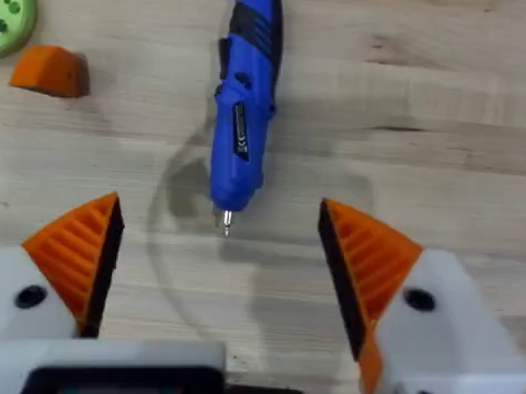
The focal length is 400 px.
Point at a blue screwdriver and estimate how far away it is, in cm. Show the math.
Position in the image: (252, 44)
Opposite edges: (217, 115), (271, 119)
Apparent span = √((271 − 217)² + (119 − 115)²) = 54 px
Physical span ≈ 4.8 cm
Depth = focal length × physical span ÷ apparent span = 400 × 4.8 ÷ 54 = 35.6 cm
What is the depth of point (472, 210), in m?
0.391
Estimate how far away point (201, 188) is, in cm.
38.9
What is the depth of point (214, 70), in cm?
37.4
